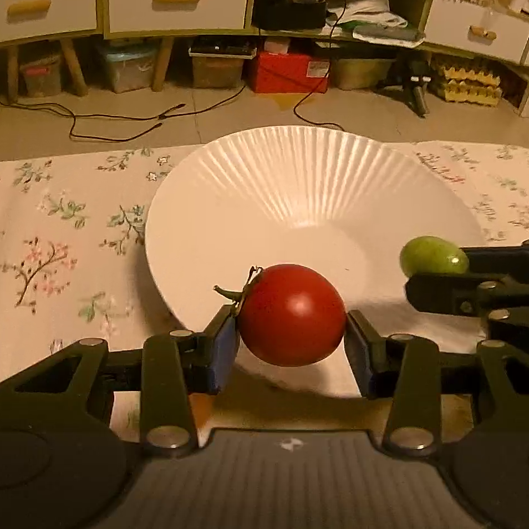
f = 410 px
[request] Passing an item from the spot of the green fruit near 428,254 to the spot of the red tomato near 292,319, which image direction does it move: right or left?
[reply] left
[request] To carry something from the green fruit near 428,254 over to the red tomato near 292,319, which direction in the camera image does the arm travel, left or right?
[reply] left
